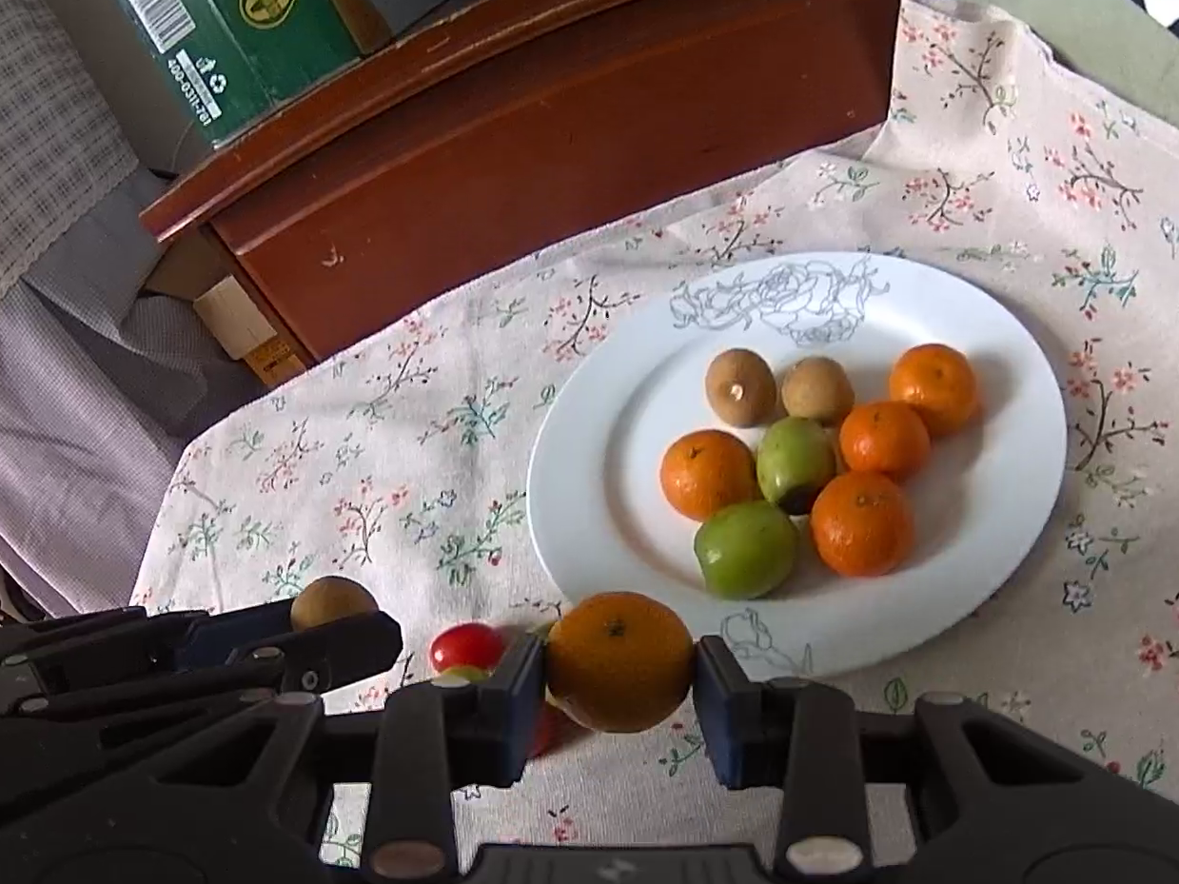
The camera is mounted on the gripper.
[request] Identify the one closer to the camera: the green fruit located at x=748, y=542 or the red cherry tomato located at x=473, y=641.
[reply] The green fruit.
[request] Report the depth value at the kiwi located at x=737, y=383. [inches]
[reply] 10.0 inches.
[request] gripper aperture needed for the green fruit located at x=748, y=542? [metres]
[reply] 0.031 metres.
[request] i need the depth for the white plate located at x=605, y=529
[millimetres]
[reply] 258 millimetres.
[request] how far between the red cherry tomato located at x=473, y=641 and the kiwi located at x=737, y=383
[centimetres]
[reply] 13.3 centimetres.
